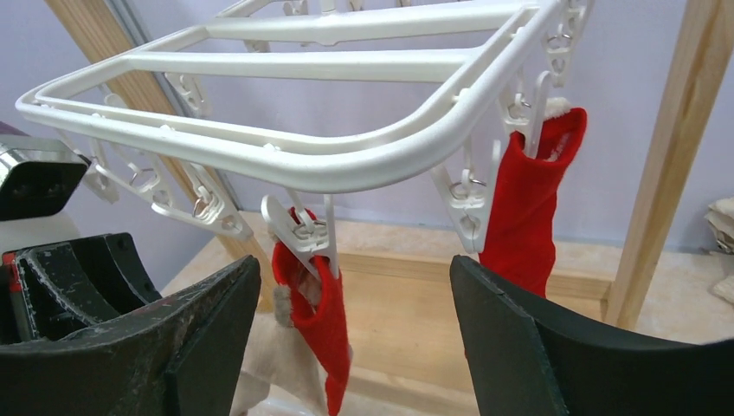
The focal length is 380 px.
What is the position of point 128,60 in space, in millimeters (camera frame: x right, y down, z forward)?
(-200, -126, 310)

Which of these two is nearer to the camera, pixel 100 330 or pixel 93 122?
pixel 100 330

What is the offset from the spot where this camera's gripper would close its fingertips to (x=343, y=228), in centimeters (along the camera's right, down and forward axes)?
(-5.1, 2.0, 70.5)

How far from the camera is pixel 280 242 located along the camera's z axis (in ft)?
0.532

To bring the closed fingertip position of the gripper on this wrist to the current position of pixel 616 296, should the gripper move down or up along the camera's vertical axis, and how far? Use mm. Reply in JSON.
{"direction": "down", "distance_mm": 71}

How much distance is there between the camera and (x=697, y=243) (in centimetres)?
60.4

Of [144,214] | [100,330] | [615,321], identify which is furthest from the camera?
[144,214]

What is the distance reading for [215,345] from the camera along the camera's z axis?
103mm

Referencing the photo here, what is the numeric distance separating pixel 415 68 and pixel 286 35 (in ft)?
0.594

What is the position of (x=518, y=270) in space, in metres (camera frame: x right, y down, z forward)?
(0.112, 0.045, 0.278)

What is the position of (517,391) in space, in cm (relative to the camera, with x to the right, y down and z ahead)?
(3.6, 4.3, 8.9)

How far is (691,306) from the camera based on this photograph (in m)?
0.525

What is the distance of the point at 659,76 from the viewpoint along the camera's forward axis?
1.623 feet

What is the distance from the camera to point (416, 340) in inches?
22.79

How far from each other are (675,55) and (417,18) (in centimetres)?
17.6

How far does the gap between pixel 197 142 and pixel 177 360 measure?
99 mm

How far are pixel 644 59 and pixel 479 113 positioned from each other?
508 millimetres

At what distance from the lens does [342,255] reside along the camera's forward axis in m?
0.715

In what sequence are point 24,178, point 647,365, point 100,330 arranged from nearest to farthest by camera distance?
1. point 647,365
2. point 100,330
3. point 24,178

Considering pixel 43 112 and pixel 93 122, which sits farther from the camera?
pixel 43 112

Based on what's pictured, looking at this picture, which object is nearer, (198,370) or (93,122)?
(198,370)

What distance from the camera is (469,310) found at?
4.94 inches

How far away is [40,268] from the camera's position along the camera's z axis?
18.9 cm

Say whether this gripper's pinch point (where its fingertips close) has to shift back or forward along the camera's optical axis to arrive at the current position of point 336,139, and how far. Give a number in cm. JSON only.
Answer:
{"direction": "back", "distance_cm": 2.1}

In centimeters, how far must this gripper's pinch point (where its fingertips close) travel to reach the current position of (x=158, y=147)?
10.9

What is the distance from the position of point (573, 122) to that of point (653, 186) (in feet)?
0.419

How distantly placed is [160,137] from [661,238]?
373 millimetres
